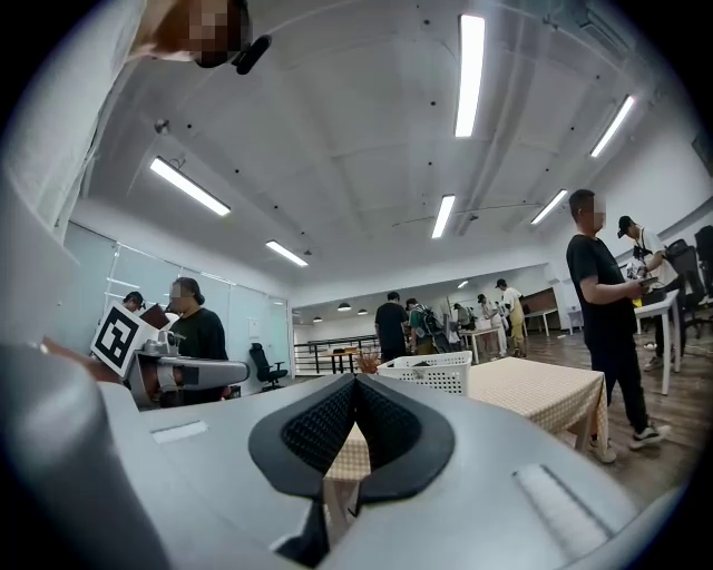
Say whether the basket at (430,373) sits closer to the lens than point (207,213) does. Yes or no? yes
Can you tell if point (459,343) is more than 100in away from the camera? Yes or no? yes
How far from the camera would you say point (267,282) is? Looks like 4000mm.
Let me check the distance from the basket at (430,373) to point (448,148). That's roughly 3081mm.
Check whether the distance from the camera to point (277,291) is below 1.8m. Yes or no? no
